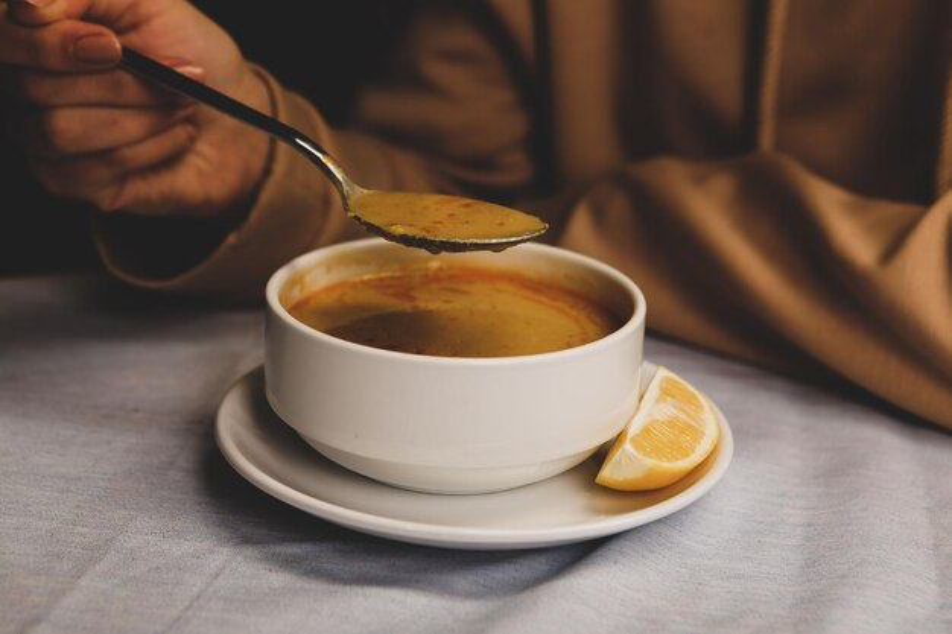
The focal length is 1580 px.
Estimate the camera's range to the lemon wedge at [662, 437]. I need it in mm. Somewhere near 474 millimeters.
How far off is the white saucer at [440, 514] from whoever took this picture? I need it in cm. I'd estimate 45.0 centimeters.
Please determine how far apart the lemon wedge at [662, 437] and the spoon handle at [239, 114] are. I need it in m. It comes to 0.175 meters.
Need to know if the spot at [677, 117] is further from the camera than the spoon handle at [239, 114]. Yep
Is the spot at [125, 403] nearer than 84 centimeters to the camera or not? Yep
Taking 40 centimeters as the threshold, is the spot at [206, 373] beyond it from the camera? Yep
